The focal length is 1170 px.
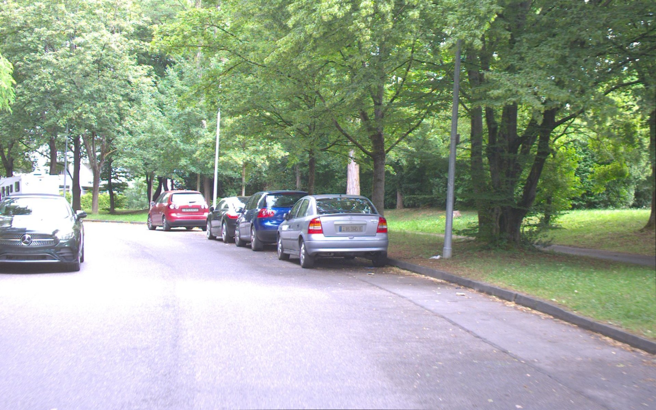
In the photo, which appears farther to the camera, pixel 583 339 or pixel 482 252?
pixel 482 252

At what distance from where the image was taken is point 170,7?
76884mm

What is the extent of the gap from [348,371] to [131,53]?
2273 inches

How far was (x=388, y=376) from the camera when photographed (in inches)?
377

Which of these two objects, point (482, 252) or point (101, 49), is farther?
point (101, 49)

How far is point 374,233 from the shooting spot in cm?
2229

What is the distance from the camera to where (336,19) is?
59.0 feet

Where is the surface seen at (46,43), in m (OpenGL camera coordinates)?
(-16.23, 9.10, -68.16)

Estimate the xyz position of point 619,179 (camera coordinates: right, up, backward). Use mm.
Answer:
(9798, 707, -39033)

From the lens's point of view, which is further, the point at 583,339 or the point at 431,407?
the point at 583,339

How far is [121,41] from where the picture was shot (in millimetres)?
65403

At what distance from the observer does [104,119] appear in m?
66.3

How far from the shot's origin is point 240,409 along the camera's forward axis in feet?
26.7

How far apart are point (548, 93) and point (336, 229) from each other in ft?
19.2

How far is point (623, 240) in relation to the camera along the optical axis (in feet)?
107

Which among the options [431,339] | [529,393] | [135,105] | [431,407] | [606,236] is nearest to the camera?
[431,407]

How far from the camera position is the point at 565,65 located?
18.4 meters

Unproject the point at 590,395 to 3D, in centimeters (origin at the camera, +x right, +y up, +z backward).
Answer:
(198, -145, -876)

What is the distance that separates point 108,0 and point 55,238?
165ft

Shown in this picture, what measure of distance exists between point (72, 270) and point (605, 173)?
27.3m

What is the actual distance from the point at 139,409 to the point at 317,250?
1439cm

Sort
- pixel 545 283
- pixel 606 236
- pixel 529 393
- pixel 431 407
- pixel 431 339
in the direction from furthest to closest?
pixel 606 236 → pixel 545 283 → pixel 431 339 → pixel 529 393 → pixel 431 407

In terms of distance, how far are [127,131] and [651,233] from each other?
48.2 metres
